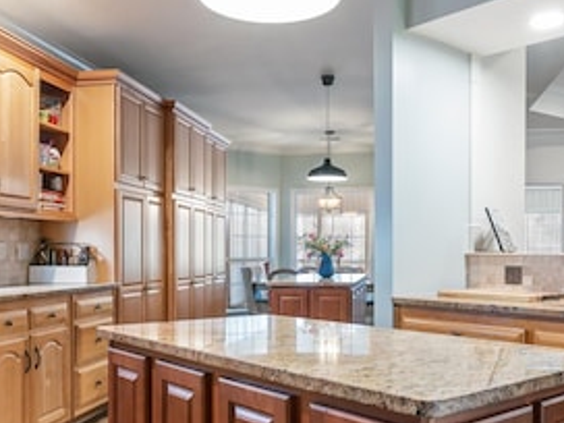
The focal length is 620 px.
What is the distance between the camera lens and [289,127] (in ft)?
25.8

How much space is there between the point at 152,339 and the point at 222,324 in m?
0.35

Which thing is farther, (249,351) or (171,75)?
(171,75)

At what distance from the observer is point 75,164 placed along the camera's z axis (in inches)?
176

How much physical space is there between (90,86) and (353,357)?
12.1ft

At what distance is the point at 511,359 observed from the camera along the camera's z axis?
1.33 meters

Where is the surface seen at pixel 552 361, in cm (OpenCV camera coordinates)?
(58, 32, 129)

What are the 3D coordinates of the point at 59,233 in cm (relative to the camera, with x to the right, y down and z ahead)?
(-163, 17, 454)

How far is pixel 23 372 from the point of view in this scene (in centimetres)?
339

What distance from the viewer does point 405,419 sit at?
1.01 meters

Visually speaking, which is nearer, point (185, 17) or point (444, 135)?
point (444, 135)

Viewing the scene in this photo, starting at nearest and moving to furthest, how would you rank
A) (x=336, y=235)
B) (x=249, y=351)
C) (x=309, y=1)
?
(x=249, y=351) < (x=309, y=1) < (x=336, y=235)

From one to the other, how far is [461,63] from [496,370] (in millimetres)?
2491

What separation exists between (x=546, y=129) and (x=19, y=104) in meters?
3.11

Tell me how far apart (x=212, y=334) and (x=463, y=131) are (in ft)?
6.98

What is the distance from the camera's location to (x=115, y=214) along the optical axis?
4420mm

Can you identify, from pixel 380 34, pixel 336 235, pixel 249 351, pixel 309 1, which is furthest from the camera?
pixel 336 235

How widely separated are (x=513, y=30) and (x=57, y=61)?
2.91 m

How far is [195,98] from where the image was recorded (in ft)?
21.2

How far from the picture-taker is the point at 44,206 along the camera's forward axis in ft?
13.8

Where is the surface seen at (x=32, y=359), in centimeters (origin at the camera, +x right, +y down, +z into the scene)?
(-140, 84, 346)

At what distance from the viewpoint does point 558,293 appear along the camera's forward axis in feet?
9.79

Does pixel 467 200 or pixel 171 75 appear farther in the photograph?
pixel 171 75
